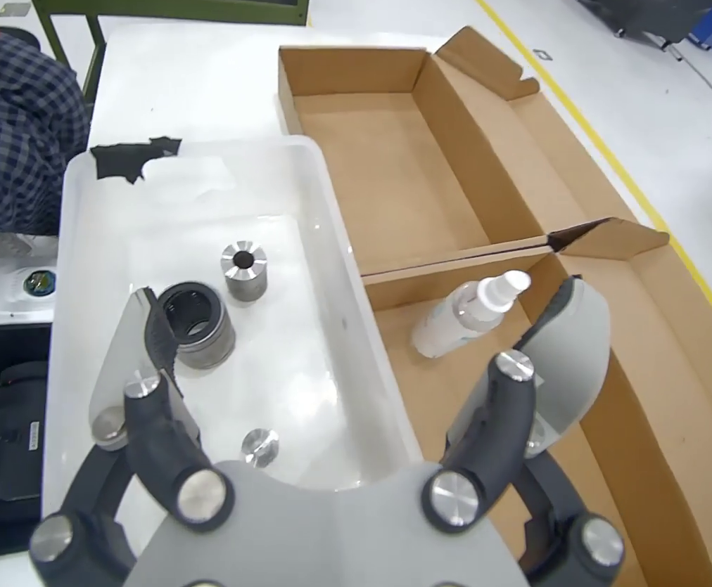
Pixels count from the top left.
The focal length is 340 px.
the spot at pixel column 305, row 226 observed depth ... 0.349 m
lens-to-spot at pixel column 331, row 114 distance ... 0.432 m
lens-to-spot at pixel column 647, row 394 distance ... 0.290 m
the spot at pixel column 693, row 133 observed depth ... 1.784 m
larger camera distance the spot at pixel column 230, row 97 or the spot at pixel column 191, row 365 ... the spot at pixel column 230, row 97
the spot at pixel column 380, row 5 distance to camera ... 1.673 m
